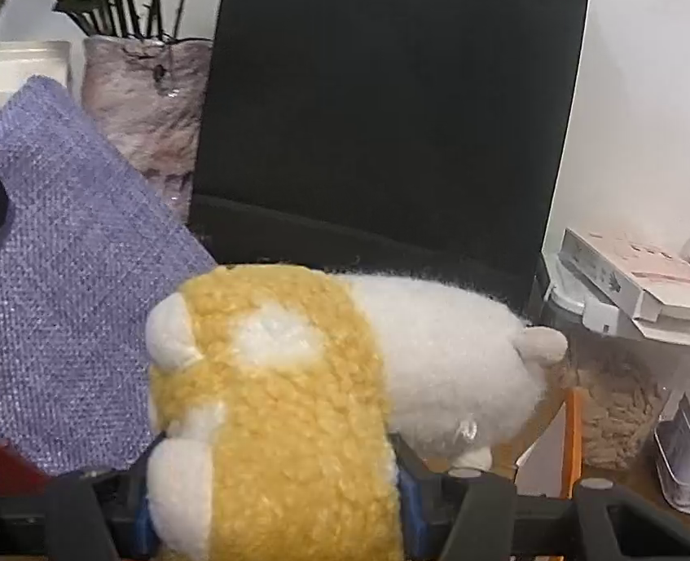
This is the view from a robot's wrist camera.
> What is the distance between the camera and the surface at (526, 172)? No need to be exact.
Somewhere near 14 in.
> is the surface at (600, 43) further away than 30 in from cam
No.
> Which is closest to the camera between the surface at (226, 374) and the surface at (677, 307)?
The surface at (226, 374) is the nearer one.
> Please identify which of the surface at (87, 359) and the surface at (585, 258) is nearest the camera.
The surface at (87, 359) sits closer.
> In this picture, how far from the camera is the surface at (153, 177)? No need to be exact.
It's roughly 17 in from the lens.
